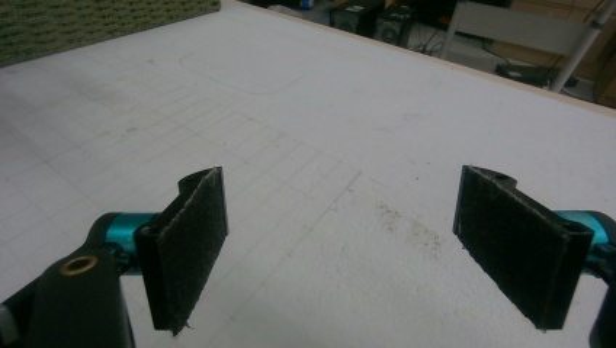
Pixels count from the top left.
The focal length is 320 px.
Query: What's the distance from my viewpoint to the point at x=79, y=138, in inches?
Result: Approximately 10.2 in.
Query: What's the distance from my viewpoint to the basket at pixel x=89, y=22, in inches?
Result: Approximately 15.3 in.
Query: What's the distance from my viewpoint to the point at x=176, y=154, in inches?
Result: Approximately 9.9 in.
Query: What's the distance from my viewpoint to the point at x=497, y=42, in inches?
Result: Approximately 88.3 in.
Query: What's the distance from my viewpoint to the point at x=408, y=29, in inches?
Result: Approximately 69.7 in.
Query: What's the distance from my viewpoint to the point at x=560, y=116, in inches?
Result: Approximately 13.2 in.
